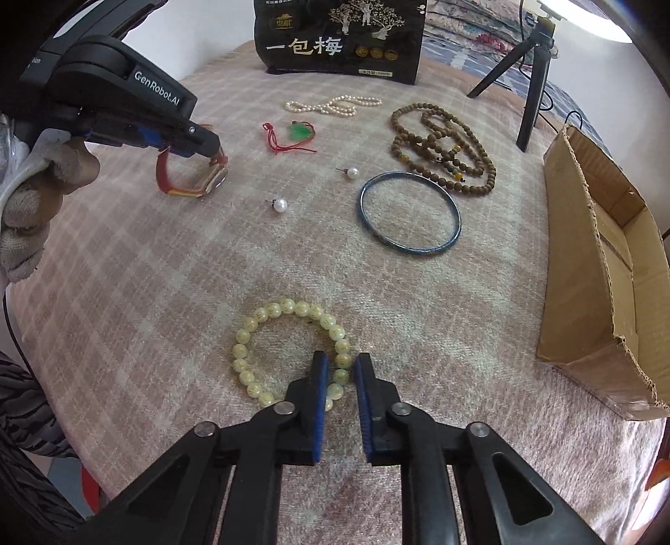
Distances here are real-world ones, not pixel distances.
pixel (460, 309) / pixel (550, 335) distance: 6 cm
measured depth of pixel (355, 354): 13 cm
pixel (550, 335) range from camera: 11 cm
